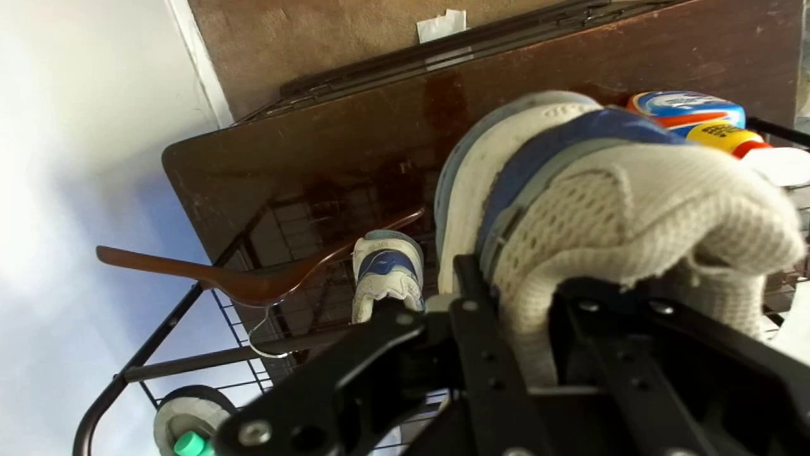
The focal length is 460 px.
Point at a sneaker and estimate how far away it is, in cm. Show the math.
Location: (389, 258)
Edge pixels: (355, 276), (422, 275)
Span in pixels = √((422 − 355)² + (276 − 275)²) = 67 px
Real span ≈ 7.7 cm
Distance from the camera = focal length × real span / span in pixels = 460 × 7.7 / 67 = 52.9 cm
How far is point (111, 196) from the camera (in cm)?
90.6
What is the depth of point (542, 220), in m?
0.113
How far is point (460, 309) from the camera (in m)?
0.121
